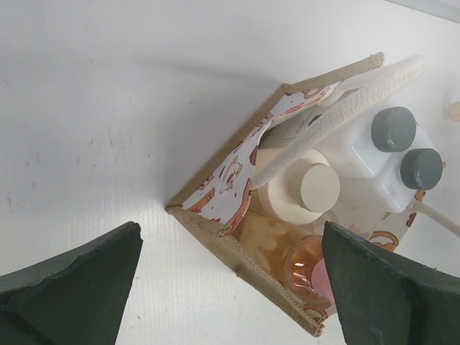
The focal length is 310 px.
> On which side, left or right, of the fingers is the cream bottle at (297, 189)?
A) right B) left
A
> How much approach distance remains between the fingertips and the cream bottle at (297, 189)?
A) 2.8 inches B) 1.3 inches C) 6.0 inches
A
